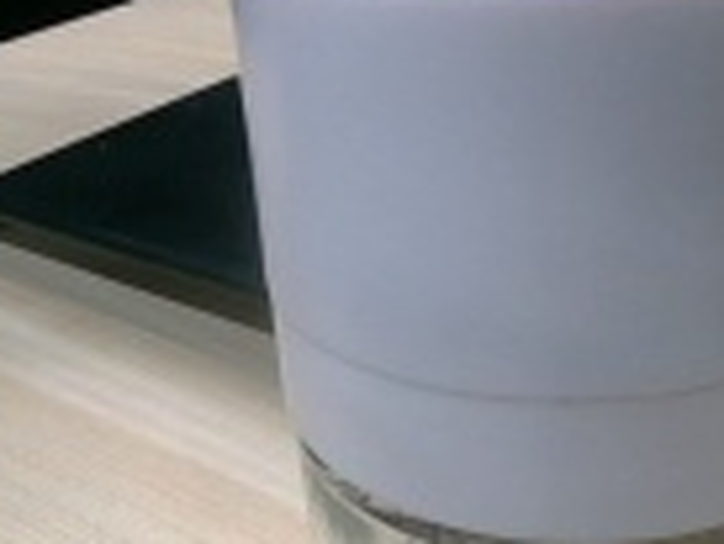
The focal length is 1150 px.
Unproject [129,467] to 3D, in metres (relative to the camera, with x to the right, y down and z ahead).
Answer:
(-0.053, 0.045, 0.266)

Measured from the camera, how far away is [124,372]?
0.984 ft

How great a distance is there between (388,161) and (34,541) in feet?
0.596

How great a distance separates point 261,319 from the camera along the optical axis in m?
0.319

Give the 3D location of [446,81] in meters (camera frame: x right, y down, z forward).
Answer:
(0.006, -0.015, 0.088)

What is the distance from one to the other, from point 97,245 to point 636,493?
0.877ft

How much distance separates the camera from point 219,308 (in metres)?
0.327

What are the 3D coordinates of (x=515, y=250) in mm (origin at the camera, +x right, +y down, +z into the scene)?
(13, -2, 94)

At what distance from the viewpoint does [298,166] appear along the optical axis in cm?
10.0

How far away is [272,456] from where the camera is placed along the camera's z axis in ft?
0.866

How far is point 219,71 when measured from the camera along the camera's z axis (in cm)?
53.8

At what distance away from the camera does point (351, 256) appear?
0.100m

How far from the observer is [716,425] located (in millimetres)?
102

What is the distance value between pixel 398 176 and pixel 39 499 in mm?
190

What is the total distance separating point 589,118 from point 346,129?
0.065ft

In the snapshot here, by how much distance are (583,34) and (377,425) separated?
4.3 centimetres

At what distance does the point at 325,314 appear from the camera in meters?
0.106
